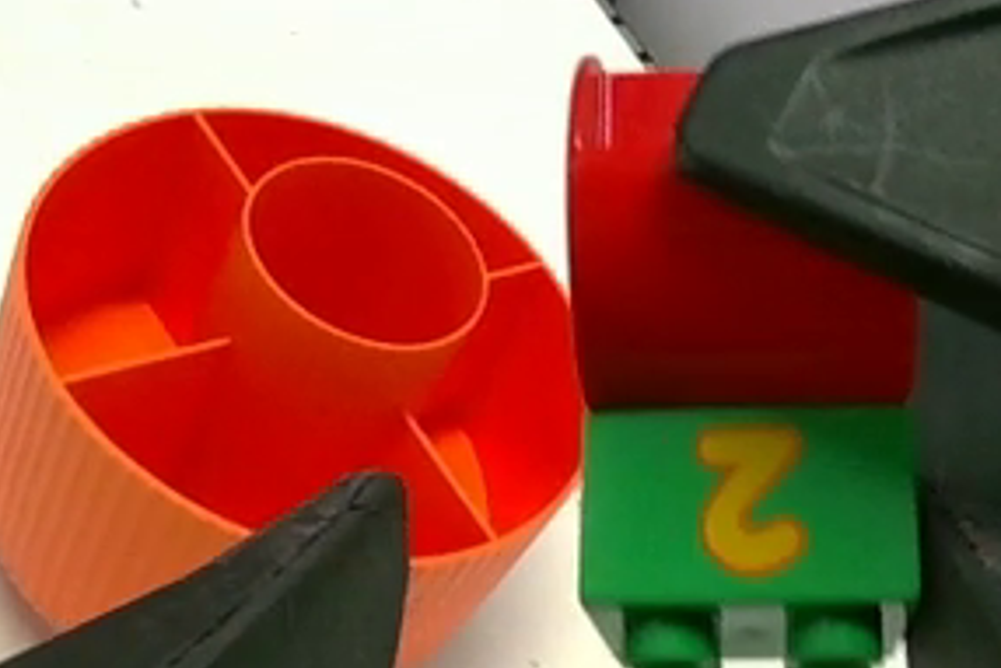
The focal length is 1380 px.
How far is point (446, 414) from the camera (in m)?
0.419
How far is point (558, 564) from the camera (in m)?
0.460
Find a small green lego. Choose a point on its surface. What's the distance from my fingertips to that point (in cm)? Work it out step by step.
Where the fingertips would meet: pixel (648, 500), depth ≈ 14.9 cm
Small green lego: pixel (750, 533), depth ≈ 12.6 cm
Forward = object depth − fingertip depth = 12.6 − 14.9 = -2.3 cm
Right of the fingertips ≈ 1.0 cm
Down from the fingertips ≈ 0.0 cm
Total distance = √(forward² + right² + down²) = √((-2.3)² + 1.0² + 0.0²) = 2.5 cm
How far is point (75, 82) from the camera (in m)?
0.489
